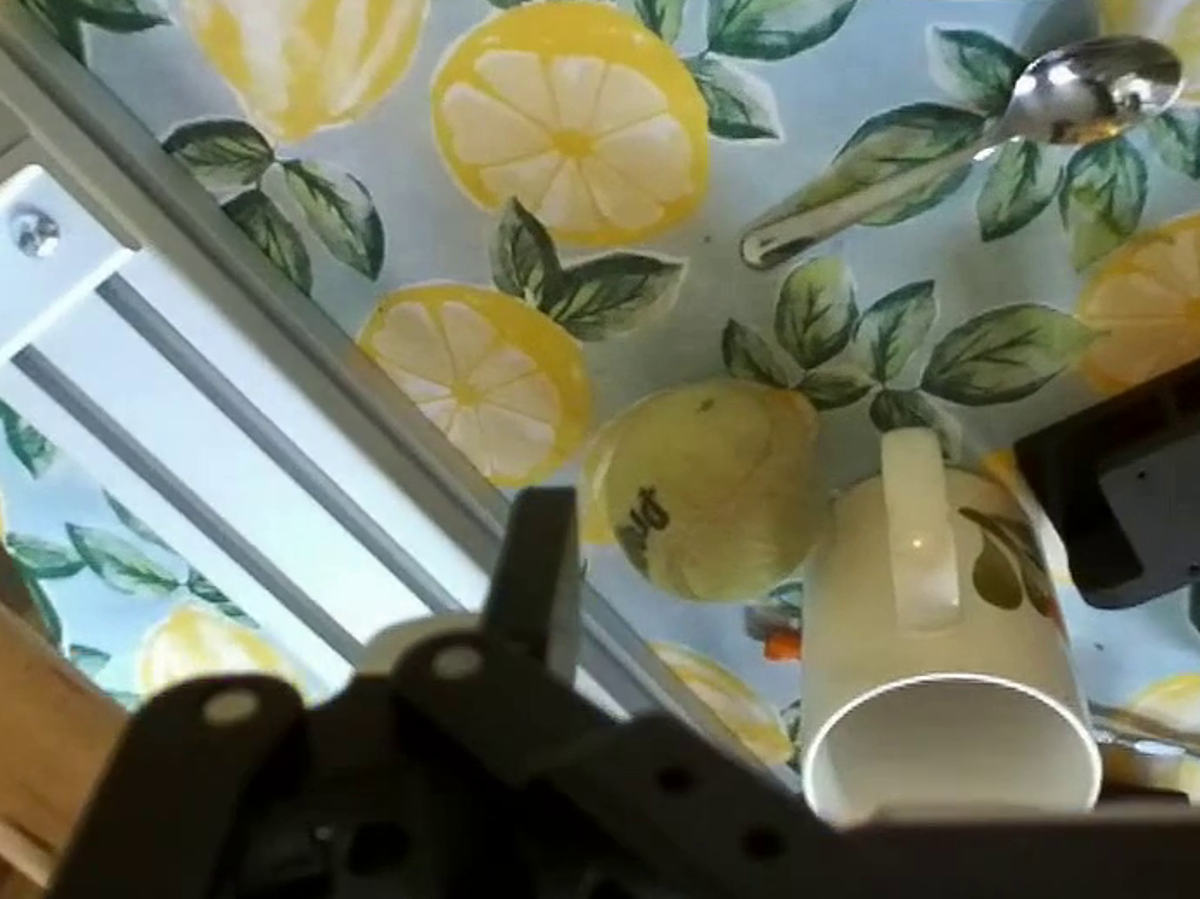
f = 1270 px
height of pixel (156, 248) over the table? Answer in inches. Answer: 1.5
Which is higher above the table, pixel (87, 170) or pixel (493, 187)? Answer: pixel (87, 170)
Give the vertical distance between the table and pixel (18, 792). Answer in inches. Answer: 6.6
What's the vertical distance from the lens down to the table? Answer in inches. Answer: 13.6
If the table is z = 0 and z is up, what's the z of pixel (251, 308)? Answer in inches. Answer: 1.0
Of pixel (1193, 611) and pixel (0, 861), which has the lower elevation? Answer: pixel (1193, 611)
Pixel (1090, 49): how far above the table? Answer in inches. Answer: 0.6
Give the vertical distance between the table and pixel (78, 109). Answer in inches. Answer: 0.7
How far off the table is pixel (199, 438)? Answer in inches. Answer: 1.5
